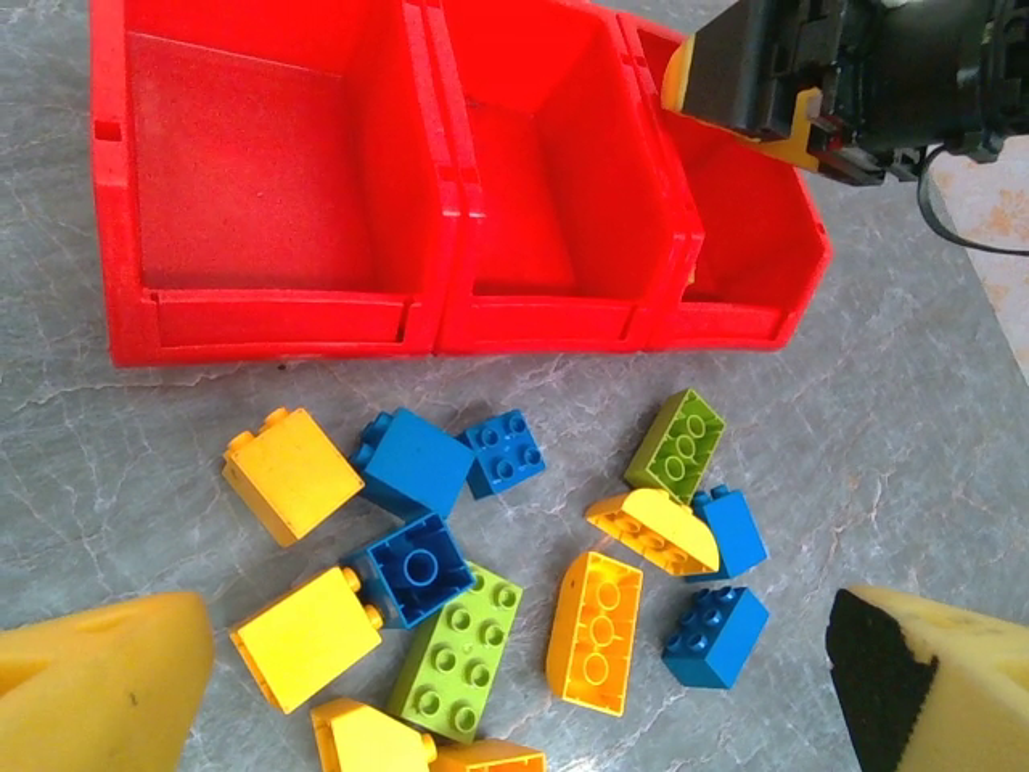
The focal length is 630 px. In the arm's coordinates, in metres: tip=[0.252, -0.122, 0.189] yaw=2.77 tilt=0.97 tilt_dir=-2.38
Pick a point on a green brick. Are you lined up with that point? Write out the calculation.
Green brick: pixel (452, 663)
Where the gripper would land if lowered vertically: (294, 637)
Error right in the image ≈ 0.063 m
Error up in the image ≈ -0.009 m
Image right, in the arm's axes = (cos(yaw), sin(yaw)) = (cos(2.77), sin(2.77)) = (-0.932, 0.363)
Image up, in the arm's axes = (-sin(yaw), cos(yaw)) = (-0.363, -0.932)
Move = error right * image right + error up * image up = 0.063 * (-0.932, 0.363) + (-0.009) * (-0.363, -0.932) = (-0.055, 0.031) m
New position = tip + move = (0.252, -0.122) + (-0.055, 0.031) = (0.197, -0.091) m
Distance to move = sqrt((-0.055)^2 + 0.031^2) = 0.063 m
Lined up (within 0.02 m)? 0.063 >= 0.02, so no
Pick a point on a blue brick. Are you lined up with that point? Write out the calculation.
Blue brick: pixel (412, 571)
Where the gripper would land if lowered vertically: (294, 637)
Error right in the image ≈ 0.041 m
Error up in the image ≈ 0.024 m
Image right, in the arm's axes = (cos(yaw), sin(yaw)) = (cos(2.77), sin(2.77)) = (-0.932, 0.363)
Image up, in the arm's axes = (-sin(yaw), cos(yaw)) = (-0.363, -0.932)
Move = error right * image right + error up * image up = 0.041 * (-0.932, 0.363) + 0.024 * (-0.363, -0.932) = (-0.047, -0.007) m
New position = tip + move = (0.252, -0.122) + (-0.047, -0.007) = (0.205, -0.129) m
Distance to move = sqrt((-0.047)^2 + (-0.007)^2) = 0.048 m
Lined up (within 0.02 m)? 0.048 >= 0.02, so no
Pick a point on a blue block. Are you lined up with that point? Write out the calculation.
Blue block: pixel (705, 655)
Where the gripper would land if lowered vertically: (294, 637)
Error right in the image ≈ 0.187 m
Error up in the image ≈ -0.008 m
Image right, in the arm's axes = (cos(yaw), sin(yaw)) = (cos(2.77), sin(2.77)) = (-0.932, 0.363)
Image up, in the arm's axes = (-sin(yaw), cos(yaw)) = (-0.363, -0.932)
Move = error right * image right + error up * image up = 0.187 * (-0.932, 0.363) + (-0.008) * (-0.363, -0.932) = (-0.171, 0.075) m
New position = tip + move = (0.252, -0.122) + (-0.171, 0.075) = (0.081, -0.047) m
Distance to move = sqrt((-0.171)^2 + 0.075^2) = 0.187 m
Lined up (within 0.02 m)? 0.187 >= 0.02, so no
